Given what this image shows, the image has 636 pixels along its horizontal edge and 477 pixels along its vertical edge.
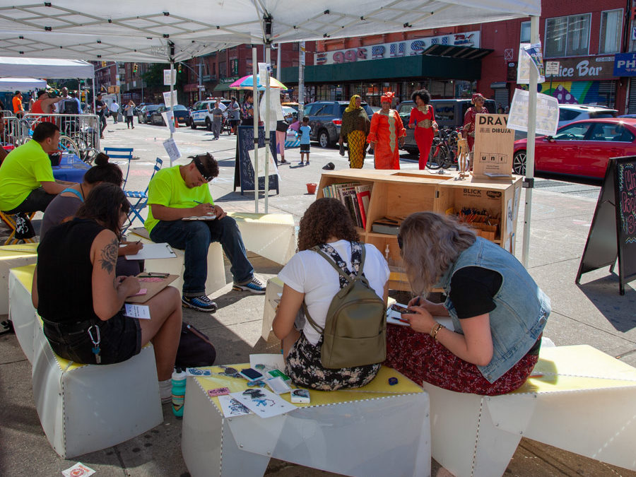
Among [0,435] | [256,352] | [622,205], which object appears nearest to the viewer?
[0,435]

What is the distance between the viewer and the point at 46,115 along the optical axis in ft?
35.3

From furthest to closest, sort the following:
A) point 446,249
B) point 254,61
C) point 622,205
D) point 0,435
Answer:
point 254,61 → point 622,205 → point 0,435 → point 446,249

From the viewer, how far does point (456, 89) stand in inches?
1276

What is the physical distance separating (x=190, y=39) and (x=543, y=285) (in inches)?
244

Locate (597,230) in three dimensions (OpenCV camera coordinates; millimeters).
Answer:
(2787, -84, 5510)

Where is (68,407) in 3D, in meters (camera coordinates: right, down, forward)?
(-1.22, 0.83, 2.82)

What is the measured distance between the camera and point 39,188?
618cm

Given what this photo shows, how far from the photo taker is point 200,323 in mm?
4659

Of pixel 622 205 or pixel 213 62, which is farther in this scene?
pixel 213 62

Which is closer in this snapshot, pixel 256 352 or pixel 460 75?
pixel 256 352

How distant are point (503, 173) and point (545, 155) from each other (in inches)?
347

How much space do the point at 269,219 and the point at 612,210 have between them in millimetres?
3545

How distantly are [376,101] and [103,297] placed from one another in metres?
33.7

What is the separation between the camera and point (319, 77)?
38374 mm

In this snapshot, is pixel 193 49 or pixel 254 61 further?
pixel 193 49

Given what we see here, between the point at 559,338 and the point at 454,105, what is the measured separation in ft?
45.6

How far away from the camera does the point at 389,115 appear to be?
9.99m

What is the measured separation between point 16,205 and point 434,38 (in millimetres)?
31246

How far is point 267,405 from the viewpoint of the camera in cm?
249

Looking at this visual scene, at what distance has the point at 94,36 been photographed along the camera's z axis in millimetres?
9328

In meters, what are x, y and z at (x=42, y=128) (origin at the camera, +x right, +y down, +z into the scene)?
(-2.83, -1.13, 5.94)

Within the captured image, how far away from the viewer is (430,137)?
10909mm
